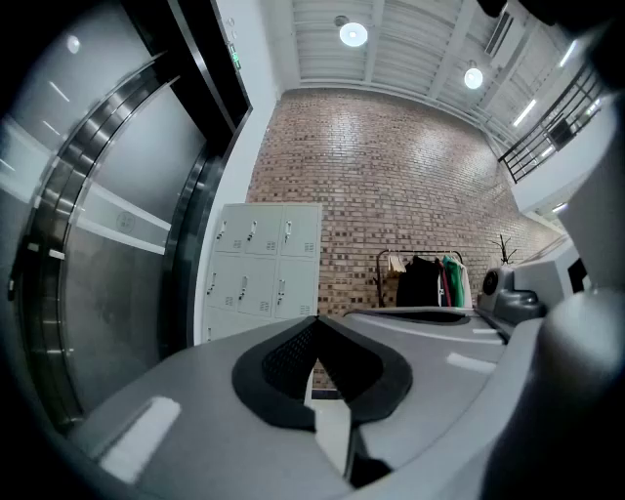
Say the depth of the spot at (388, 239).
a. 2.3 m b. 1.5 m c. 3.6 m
b. 1.5 m
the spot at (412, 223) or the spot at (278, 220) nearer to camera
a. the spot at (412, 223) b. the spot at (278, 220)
b. the spot at (278, 220)
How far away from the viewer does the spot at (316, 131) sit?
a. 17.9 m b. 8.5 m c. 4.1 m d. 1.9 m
d. 1.9 m
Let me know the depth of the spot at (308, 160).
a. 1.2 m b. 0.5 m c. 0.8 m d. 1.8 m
d. 1.8 m
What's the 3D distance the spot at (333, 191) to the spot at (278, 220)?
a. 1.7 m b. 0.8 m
b. 0.8 m
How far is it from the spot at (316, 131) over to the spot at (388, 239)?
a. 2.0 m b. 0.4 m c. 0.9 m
a. 2.0 m
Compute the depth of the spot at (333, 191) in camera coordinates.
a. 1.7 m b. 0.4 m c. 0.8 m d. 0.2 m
a. 1.7 m
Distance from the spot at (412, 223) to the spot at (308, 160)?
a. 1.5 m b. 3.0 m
a. 1.5 m
